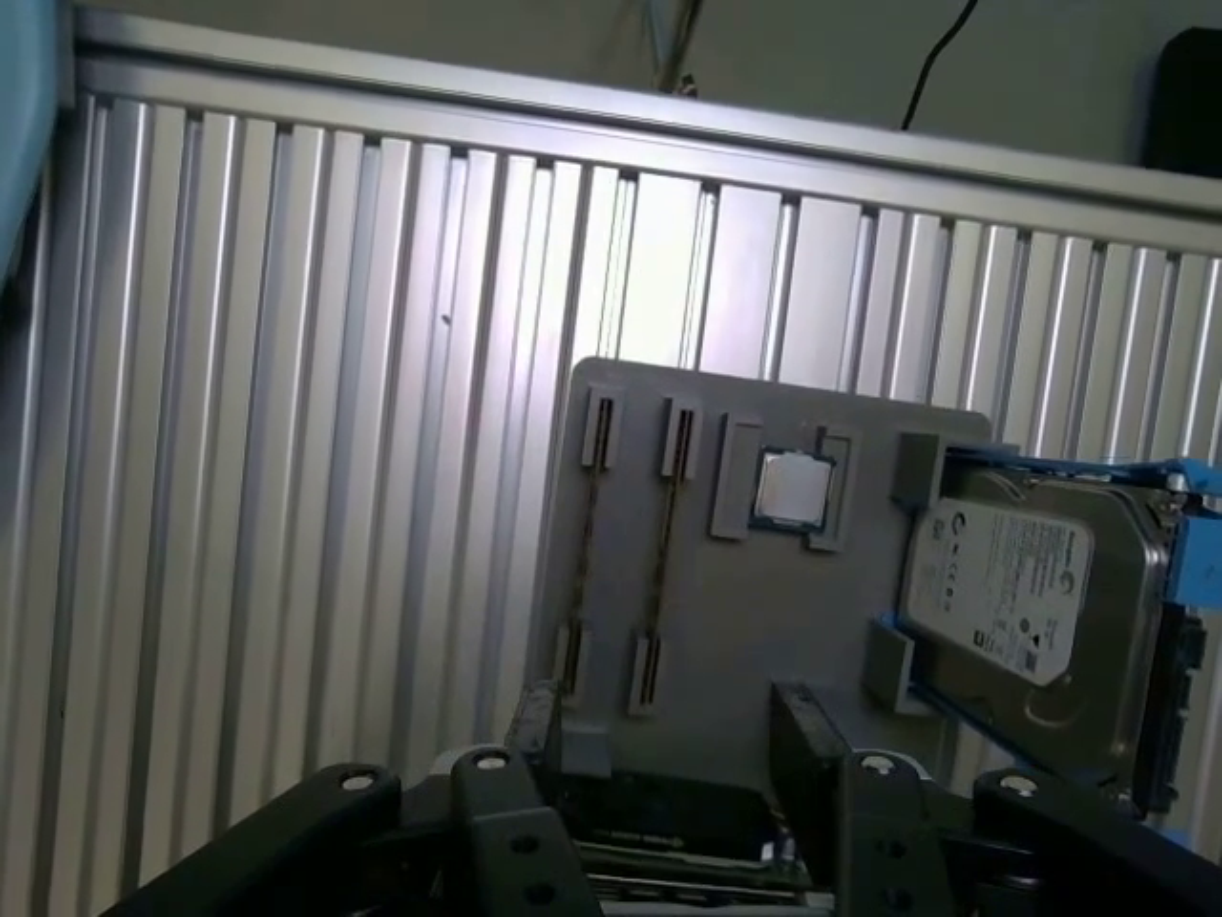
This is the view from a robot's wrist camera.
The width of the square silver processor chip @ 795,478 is 3.3 cm.
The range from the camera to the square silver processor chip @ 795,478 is 34.8 cm.
